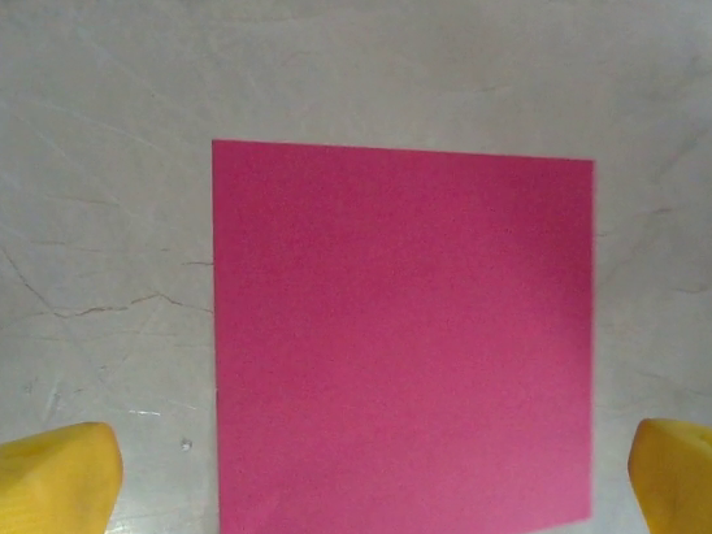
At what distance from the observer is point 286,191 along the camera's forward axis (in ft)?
0.698

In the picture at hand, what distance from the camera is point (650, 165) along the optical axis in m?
0.272

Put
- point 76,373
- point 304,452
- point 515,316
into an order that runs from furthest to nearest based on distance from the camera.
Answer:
point 515,316 → point 304,452 → point 76,373

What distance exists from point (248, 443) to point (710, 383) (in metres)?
0.264

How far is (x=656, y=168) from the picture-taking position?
0.273 meters

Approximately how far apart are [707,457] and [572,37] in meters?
0.237

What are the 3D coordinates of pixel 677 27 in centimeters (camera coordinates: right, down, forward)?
(17.9, -13.3, 27.3)

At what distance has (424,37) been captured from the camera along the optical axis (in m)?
0.228

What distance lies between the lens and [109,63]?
191 millimetres

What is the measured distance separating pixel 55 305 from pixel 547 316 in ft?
0.715

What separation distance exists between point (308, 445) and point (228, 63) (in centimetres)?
16.2

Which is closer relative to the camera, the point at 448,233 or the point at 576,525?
the point at 448,233

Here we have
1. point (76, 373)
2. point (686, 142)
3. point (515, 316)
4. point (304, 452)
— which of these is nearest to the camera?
point (76, 373)

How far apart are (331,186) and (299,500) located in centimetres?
13.6

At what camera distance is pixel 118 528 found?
7.87 inches

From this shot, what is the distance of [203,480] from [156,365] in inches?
2.00

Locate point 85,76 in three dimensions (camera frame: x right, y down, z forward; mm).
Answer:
(-100, -71, 188)

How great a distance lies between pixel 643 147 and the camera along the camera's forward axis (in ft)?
0.885

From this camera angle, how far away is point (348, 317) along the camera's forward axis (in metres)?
0.224

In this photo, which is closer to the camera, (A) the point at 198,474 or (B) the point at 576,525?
(A) the point at 198,474

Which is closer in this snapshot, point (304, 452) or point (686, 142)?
point (304, 452)

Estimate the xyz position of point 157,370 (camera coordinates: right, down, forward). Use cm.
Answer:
(-7.7, 4.1, 20.1)

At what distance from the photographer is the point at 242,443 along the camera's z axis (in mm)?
212
